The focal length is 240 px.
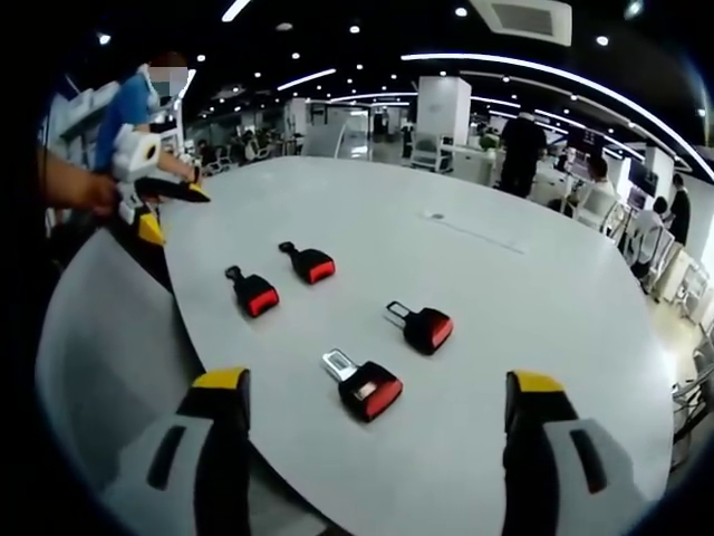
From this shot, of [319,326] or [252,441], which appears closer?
[252,441]

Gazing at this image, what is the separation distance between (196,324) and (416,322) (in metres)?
0.311

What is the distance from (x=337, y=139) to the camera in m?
1.517

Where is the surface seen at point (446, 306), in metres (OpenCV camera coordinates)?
(0.114, 0.051, 0.327)

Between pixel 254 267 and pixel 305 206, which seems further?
pixel 305 206

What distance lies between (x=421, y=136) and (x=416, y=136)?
0.070m

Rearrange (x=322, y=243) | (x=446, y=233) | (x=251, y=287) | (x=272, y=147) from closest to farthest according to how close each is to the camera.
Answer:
(x=251, y=287), (x=322, y=243), (x=446, y=233), (x=272, y=147)

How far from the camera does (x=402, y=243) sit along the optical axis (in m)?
0.477

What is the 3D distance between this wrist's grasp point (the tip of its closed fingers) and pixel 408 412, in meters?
0.113

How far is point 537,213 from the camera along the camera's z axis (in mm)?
743

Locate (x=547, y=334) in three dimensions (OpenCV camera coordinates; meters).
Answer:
(0.270, 0.095, 0.271)

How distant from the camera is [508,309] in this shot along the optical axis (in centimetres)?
31.8

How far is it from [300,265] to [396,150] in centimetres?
546.9

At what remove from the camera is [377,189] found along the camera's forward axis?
0.822 metres

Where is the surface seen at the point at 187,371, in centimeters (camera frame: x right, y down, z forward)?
(-23.3, 12.9, 21.7)

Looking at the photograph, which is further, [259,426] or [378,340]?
[378,340]

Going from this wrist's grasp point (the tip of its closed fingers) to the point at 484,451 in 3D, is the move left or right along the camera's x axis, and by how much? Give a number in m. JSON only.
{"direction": "right", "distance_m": 0.107}

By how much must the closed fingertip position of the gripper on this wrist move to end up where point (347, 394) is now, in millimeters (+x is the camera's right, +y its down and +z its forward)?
(-23, 54, 73)

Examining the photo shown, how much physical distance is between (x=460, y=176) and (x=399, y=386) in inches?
132.19

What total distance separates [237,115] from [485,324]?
7.018 m

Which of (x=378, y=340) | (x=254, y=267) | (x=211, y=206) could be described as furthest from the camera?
(x=211, y=206)

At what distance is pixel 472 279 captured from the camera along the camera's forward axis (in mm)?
382

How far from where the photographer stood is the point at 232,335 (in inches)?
10.58

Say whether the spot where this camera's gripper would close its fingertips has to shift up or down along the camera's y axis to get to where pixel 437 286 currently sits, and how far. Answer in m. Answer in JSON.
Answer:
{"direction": "up", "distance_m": 0.038}

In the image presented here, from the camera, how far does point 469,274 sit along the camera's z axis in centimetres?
39.6

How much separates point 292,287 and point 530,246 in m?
0.564

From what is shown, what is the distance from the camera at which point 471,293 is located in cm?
35.2
